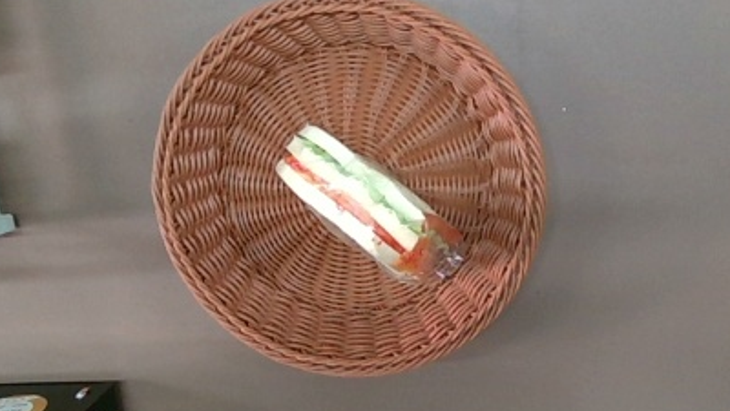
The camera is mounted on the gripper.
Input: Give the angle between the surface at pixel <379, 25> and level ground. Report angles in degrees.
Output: 64°
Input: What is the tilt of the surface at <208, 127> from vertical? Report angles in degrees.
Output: 33°
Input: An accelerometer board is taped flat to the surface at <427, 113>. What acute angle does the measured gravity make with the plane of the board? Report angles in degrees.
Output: 88°
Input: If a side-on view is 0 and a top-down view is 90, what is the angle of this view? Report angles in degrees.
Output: 77°
